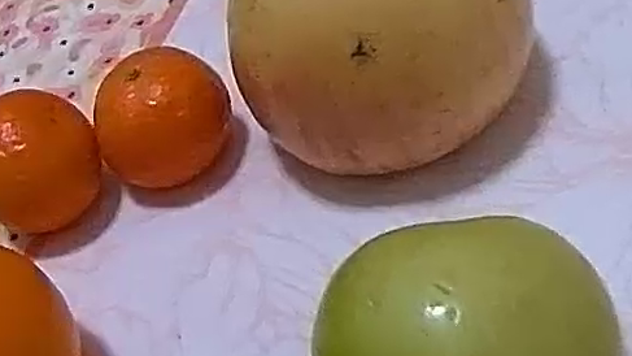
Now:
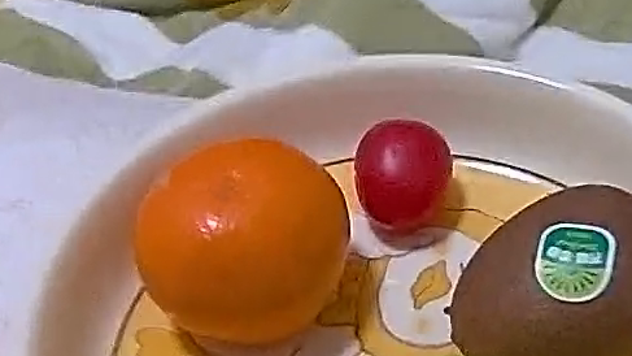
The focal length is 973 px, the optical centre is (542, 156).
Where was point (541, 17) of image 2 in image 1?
out of view
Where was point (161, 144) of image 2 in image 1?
out of view
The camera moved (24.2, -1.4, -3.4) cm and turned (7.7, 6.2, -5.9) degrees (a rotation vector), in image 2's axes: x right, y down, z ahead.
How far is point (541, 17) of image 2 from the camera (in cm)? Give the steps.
Same point in image 1: out of view, so can't triangulate
Depth by eye ≈ 73.4 cm
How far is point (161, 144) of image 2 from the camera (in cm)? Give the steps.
Same point in image 1: out of view, so can't triangulate
Depth by eye ≈ 27.5 cm
